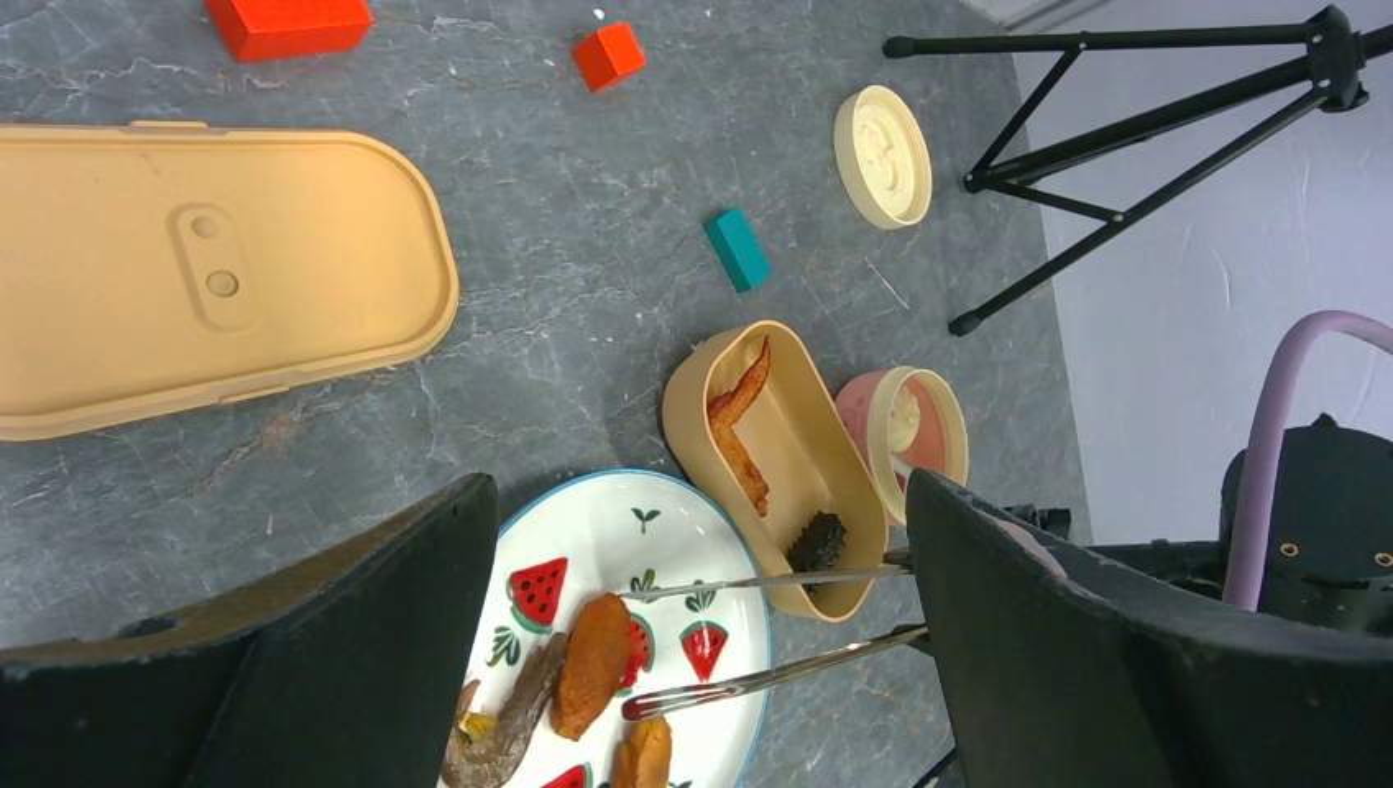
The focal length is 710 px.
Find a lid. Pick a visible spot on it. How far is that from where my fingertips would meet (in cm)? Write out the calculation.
Where the fingertips would meet: at (698, 485), depth: about 14.9 cm
Lid: at (229, 261), depth: about 26.5 cm
Ahead = object depth - fingertip depth = 26.5 - 14.9 = 11.6 cm
Right of the fingertips: about -17.8 cm
Down from the fingertips: about -6.9 cm
Total distance = sqrt(ahead^2 + right^2 + down^2) = sqrt(11.6^2 + (-17.8)^2 + (-6.9)^2) = 22.3 cm
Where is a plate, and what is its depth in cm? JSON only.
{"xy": [636, 529], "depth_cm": 37.9}
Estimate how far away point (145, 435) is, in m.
0.249
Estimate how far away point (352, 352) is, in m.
0.292
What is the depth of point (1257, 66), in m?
0.731
